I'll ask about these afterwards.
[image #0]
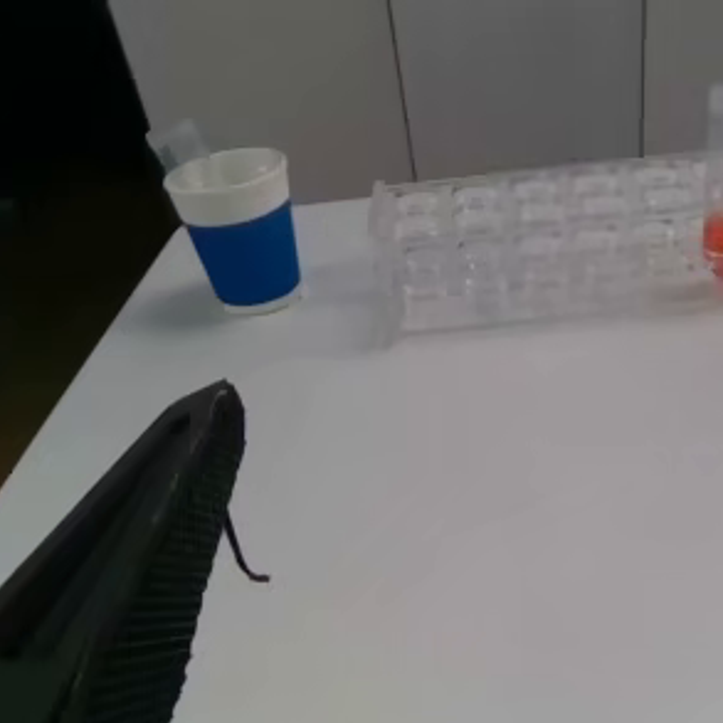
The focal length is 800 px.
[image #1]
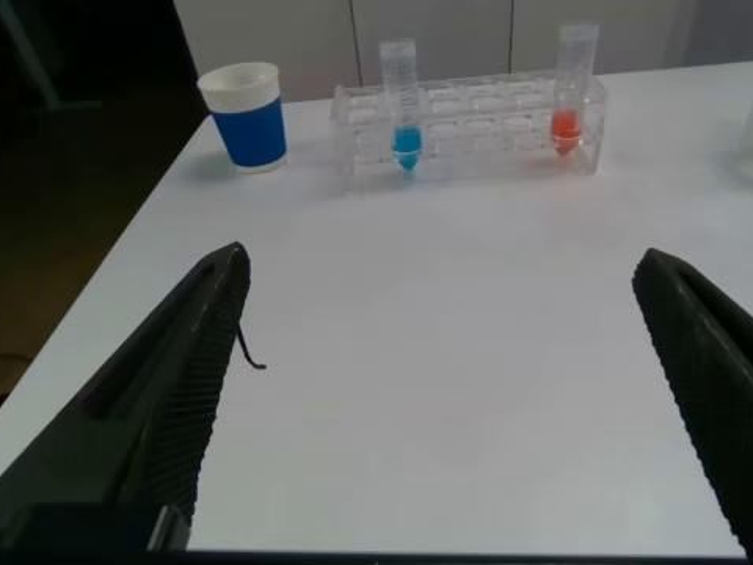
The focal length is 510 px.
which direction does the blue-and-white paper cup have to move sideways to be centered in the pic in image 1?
right
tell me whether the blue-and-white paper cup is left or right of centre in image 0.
left
